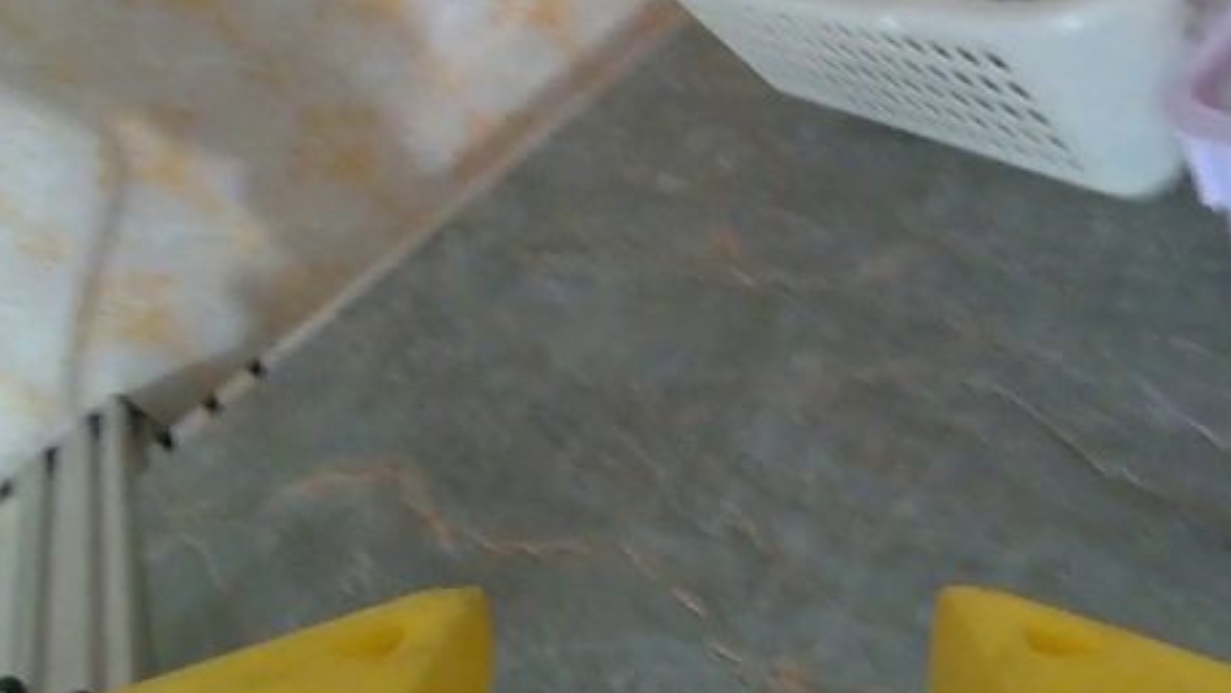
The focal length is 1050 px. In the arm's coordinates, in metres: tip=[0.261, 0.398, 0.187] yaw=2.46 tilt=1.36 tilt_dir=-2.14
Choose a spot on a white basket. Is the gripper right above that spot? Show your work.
White basket: pixel (1047, 81)
Spot straight below the gripper: below the picture
Gap right in the picture ~ 0.053 m
Gap up in the picture ~ 0.182 m
Picture right, in the arm's axes = (cos(yaw), sin(yaw)) = (cos(2.46), sin(2.46)) = (-0.777, 0.630)
Picture up, in the arm's axes = (-sin(yaw), cos(yaw)) = (-0.630, -0.777)
Move = gap right * picture right + gap up * picture up = 0.053 * (-0.777, 0.630) + 0.182 * (-0.630, -0.777) = (-0.156, -0.108) m
New position = tip + move = (0.261, 0.398) + (-0.156, -0.108) = (0.105, 0.290) m
Distance to move = sqrt((-0.156)**2 + (-0.108)**2) = 0.190 m
Lined up (within 0.02 m)? 0.190 >= 0.02, so no
